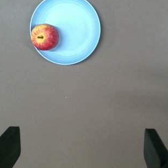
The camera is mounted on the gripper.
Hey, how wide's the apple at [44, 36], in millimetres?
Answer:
73 mm
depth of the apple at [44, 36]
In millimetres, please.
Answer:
Around 558 mm.
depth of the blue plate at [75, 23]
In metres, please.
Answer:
About 0.601 m from the camera.
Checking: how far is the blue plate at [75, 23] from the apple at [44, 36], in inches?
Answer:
Estimated: 3.9 in.
